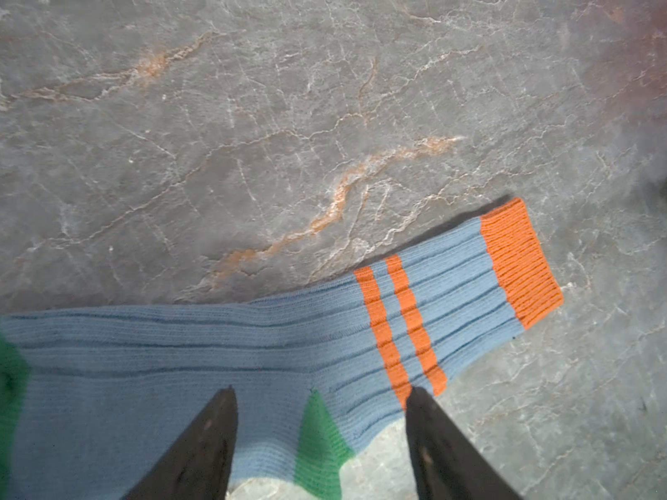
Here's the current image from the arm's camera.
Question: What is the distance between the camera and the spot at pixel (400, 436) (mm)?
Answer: 154 mm

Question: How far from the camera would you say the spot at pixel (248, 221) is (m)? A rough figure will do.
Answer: 0.14 m

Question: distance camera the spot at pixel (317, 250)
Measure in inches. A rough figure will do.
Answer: 6 in

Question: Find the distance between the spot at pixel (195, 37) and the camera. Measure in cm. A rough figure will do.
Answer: 14 cm

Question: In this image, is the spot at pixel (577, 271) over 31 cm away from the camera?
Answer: No

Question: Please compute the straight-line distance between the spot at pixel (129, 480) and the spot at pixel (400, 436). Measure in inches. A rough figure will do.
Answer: 5 in

